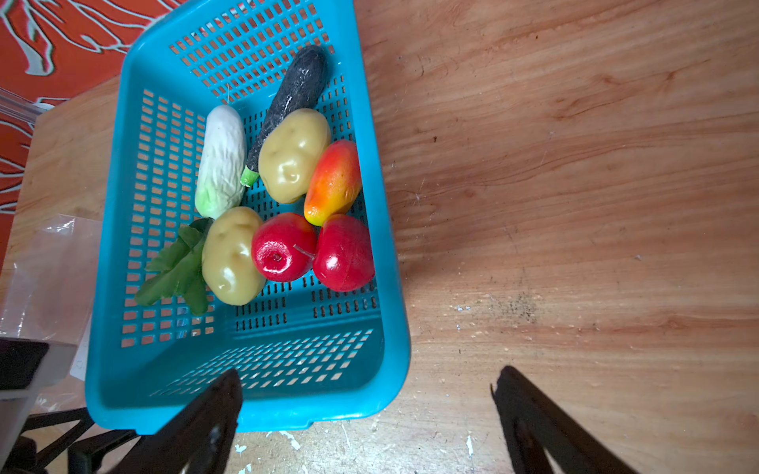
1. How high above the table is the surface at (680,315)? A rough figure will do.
approx. 0 cm
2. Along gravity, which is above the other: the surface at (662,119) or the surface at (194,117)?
the surface at (194,117)
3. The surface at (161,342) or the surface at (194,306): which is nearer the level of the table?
the surface at (194,306)
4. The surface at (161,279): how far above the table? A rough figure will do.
approx. 7 cm
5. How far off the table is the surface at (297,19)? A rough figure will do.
approx. 6 cm
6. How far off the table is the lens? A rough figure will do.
approx. 25 cm
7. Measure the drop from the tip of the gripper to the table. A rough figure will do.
approx. 15 cm
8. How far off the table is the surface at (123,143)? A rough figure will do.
approx. 10 cm
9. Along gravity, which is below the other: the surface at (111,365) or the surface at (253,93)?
the surface at (253,93)
